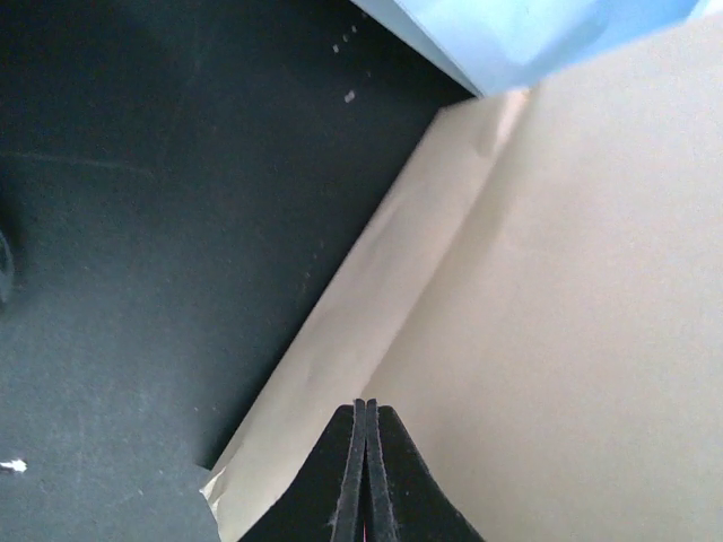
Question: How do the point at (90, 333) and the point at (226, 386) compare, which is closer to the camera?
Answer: The point at (90, 333).

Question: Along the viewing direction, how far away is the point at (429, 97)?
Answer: About 21.6 centimeters.

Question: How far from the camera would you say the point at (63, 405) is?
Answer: About 16.9 centimeters.

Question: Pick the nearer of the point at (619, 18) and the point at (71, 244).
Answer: The point at (71, 244).

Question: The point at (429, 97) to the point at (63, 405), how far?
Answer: About 20.8 centimeters.

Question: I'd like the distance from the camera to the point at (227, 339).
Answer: About 19.3 centimeters.

